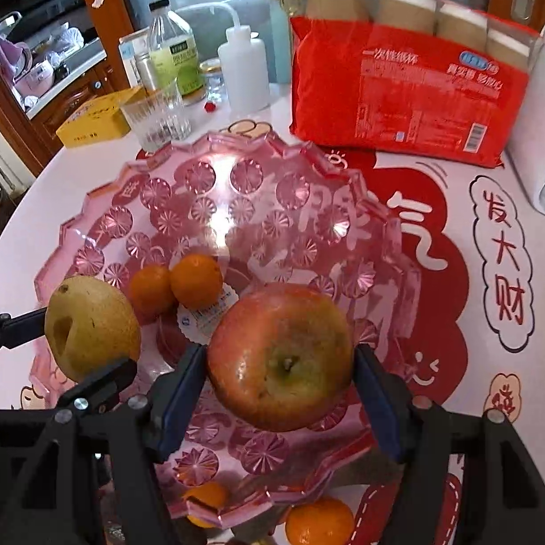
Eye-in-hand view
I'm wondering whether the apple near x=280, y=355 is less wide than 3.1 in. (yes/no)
Yes.
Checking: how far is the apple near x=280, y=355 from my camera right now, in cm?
9.6 cm.
